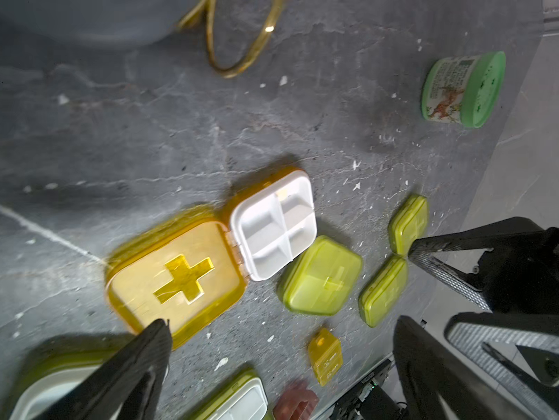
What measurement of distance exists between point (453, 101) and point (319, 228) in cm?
18.1

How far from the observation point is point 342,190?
22.6 cm

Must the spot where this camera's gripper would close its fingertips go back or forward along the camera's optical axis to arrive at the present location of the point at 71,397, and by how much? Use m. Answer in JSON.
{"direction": "back", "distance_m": 0.038}

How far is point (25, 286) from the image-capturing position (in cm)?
10.6

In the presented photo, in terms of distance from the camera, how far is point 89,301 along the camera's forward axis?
12.5cm

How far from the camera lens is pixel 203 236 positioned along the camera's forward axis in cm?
14.7

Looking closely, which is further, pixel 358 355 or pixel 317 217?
pixel 358 355

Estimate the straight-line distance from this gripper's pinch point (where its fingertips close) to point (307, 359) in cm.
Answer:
24.4

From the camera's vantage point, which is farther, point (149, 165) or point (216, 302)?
point (216, 302)

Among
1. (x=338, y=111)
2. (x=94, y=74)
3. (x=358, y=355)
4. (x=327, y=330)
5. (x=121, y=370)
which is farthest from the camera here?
(x=358, y=355)

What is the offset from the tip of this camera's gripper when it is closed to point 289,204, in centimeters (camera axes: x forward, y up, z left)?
(6.8, 5.1, -0.7)

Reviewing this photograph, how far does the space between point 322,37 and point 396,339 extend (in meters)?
0.17

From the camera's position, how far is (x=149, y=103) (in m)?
0.11

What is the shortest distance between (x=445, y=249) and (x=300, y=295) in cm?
11.4

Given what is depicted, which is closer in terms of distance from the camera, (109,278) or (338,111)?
(109,278)

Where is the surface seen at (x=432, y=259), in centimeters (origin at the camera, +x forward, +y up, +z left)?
(16.5, -3.2, -10.7)

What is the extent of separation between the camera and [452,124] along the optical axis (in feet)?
1.09

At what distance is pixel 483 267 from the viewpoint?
17.0cm

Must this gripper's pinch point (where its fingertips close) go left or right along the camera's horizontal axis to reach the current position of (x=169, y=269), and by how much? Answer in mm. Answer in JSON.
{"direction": "left", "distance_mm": 67}

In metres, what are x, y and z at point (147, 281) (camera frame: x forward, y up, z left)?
(0.137, -0.038, 0.076)

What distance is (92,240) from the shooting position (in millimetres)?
115

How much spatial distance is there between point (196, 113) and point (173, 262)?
0.269 feet

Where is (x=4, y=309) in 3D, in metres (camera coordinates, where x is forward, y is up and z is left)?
(0.105, -0.041, 0.120)

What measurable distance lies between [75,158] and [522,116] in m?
0.79

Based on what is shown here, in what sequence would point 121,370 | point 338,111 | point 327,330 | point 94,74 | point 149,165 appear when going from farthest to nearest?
1. point 327,330
2. point 338,111
3. point 149,165
4. point 94,74
5. point 121,370

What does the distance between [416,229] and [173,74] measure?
0.33 m

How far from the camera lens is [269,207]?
0.512 feet
